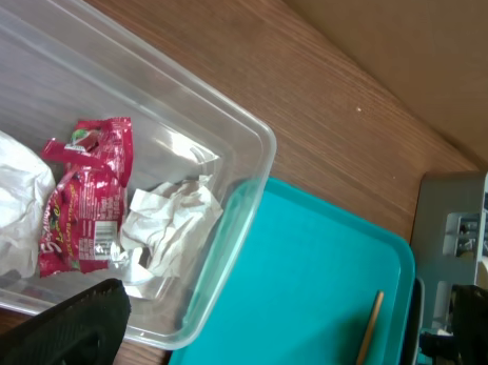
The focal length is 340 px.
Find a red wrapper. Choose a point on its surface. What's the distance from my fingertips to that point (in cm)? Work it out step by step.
Where the fingertips would meet: at (288, 297), depth ≈ 9.5 cm
Red wrapper: at (85, 208), depth ≈ 28.5 cm
Forward = object depth - fingertip depth = 28.5 - 9.5 = 19.0 cm
Right of the fingertips ≈ -17.2 cm
Down from the fingertips ≈ -0.7 cm
Distance = sqrt(forward^2 + right^2 + down^2) = sqrt(19.0^2 + (-17.2)^2 + (-0.7)^2) = 25.6 cm
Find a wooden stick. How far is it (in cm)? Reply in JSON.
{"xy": [381, 292], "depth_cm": 47.0}
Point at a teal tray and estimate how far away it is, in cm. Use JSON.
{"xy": [319, 259], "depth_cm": 42.7}
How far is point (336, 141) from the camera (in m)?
0.466
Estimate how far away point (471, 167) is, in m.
0.628
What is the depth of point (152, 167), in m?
0.340
